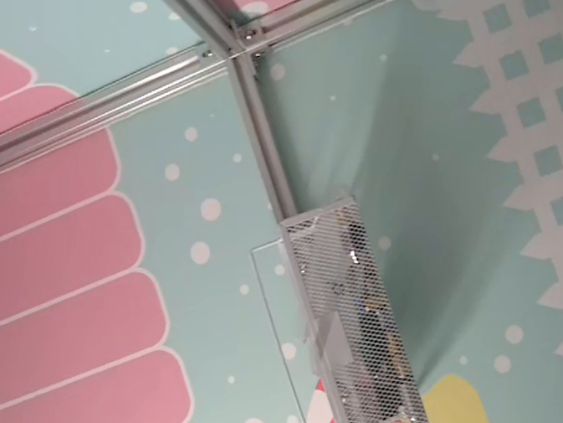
**What's the depth of the spot at pixel (402, 56) in this frame, in metres? Roughly is fine. Digits only.**
0.74

**Along the viewing direction, how far away is the spot at pixel (330, 222), in metres? Roughly is fine. Digits only.**
0.58

**Estimate depth: the spot at pixel (29, 107). Answer in metres. Roughly is fine. Digits only.**
0.81

**Find the depth of the spot at pixel (373, 178). Answer in metres. Roughly is fine. Digits only.**
0.73

**I'm wondering how far the spot at pixel (373, 178) is from the spot at pixel (330, 222). Answer in metres. Roughly is fine. Digits only.**
0.17

